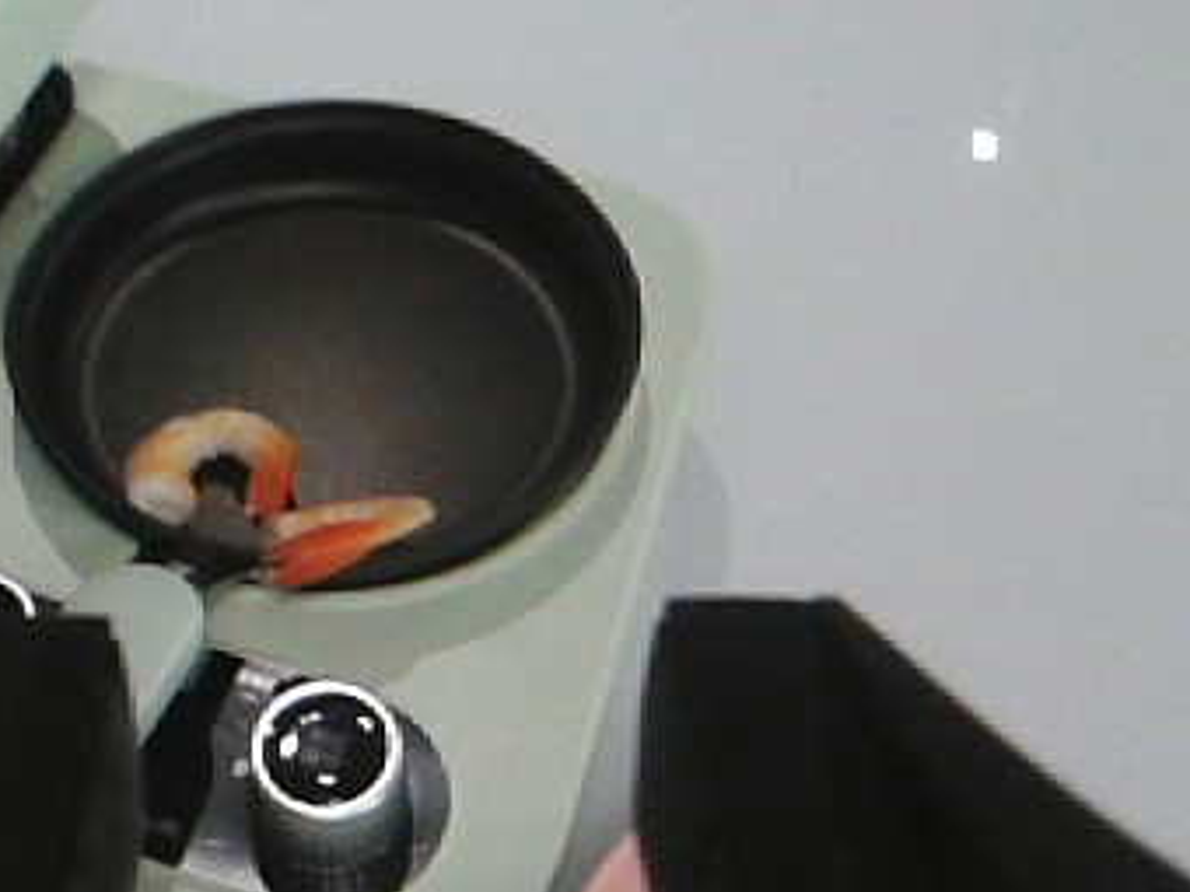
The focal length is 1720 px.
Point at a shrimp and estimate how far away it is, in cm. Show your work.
Location: (323, 540)
Edge pixels: (267, 553), (429, 523)
Apparent span = √((429 − 267)² + (553 − 523)²) = 165 px
Actual span ≈ 4.0 cm
Distance from the camera = focal length × actual span / apparent span = 1720 × 4.0 / 165 = 41.7 cm
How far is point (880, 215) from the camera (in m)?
0.588
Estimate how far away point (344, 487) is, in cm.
43.2
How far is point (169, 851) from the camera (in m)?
0.360
